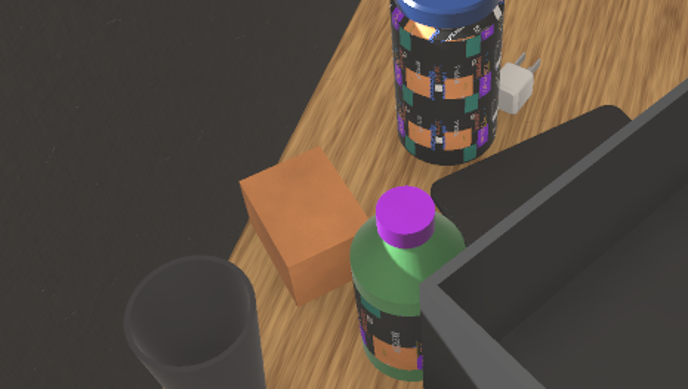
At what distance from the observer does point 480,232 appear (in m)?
0.585

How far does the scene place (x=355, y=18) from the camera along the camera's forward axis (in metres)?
0.733

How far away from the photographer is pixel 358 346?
553 mm

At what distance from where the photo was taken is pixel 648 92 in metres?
0.657

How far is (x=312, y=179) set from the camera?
576 mm

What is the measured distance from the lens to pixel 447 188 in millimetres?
609

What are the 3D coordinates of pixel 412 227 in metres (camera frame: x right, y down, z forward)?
(0.034, 0.016, 0.446)

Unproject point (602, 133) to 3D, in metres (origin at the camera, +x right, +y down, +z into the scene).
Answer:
(0.182, -0.043, 0.627)

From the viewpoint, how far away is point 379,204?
17.96 inches

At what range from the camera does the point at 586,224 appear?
20.48 inches

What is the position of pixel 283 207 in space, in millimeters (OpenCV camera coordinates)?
(-38, 8, 564)

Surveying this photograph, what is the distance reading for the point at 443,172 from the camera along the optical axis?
0.629 metres
